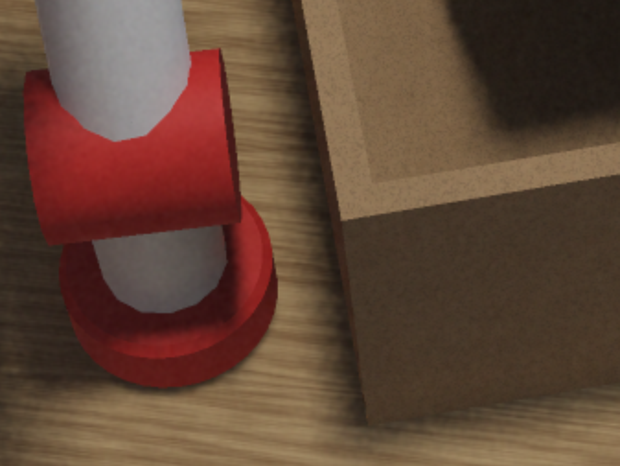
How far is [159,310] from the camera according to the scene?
0.990 meters

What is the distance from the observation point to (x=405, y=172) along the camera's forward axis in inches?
41.64

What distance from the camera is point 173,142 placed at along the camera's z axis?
0.894 m

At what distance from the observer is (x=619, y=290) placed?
3.038ft

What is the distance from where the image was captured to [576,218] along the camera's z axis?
34.39 inches

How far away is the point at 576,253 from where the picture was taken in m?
0.896
